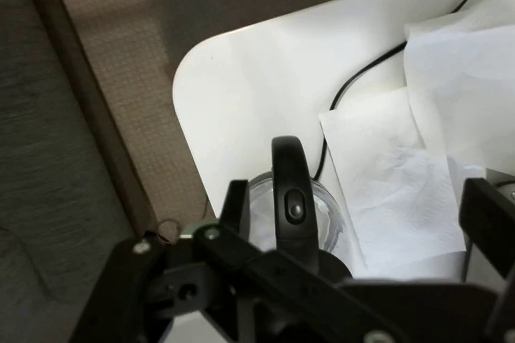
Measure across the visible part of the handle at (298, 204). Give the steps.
Actual span: about 3.7 cm
Edge pixels: (274, 206), (314, 204)
Apparent span = sqrt((314 - 274)^2 + (206 - 204)^2) = 40 px
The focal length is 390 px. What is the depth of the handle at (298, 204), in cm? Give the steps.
Depth = focal length * actual span / apparent span = 390 * 3.7 / 40 = 36.1 cm
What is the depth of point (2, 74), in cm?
78.3
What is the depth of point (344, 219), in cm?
58.4
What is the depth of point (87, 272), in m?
0.920
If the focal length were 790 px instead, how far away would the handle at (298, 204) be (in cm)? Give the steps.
Depth = focal length * actual span / apparent span = 790 * 3.7 / 40 = 73.1 cm
